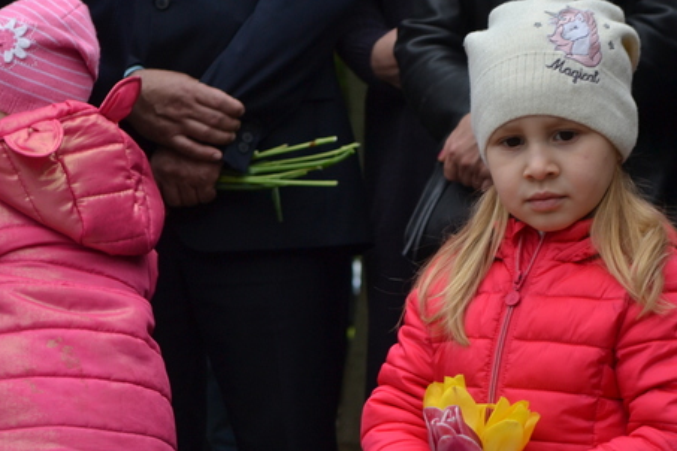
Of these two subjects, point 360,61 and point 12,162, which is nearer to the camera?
point 12,162

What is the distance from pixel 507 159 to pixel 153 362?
75 cm

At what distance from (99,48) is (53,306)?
62 cm

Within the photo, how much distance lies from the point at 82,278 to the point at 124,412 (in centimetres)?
27

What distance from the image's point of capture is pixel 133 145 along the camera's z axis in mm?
2658

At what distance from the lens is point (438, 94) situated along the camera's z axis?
3.14 m

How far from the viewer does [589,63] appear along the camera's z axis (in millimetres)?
2404

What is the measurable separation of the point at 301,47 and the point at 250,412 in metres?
0.90

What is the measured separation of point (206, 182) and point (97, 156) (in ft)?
2.35

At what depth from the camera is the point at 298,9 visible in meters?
3.30

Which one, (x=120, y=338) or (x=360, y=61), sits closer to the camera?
(x=120, y=338)

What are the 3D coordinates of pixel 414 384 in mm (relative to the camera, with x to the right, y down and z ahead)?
(133, 279, 2452)

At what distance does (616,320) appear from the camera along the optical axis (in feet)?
7.49

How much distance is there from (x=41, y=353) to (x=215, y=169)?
933 millimetres

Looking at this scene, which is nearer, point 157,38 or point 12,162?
point 12,162

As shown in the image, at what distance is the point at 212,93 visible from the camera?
321 cm

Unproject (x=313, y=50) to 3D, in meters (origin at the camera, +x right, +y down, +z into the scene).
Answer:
(-0.06, -0.42, 3.37)

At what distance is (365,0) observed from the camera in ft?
12.4

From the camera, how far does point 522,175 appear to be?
94.2 inches

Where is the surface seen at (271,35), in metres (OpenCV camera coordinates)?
(-0.16, -0.45, 3.27)

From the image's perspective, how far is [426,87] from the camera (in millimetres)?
3168
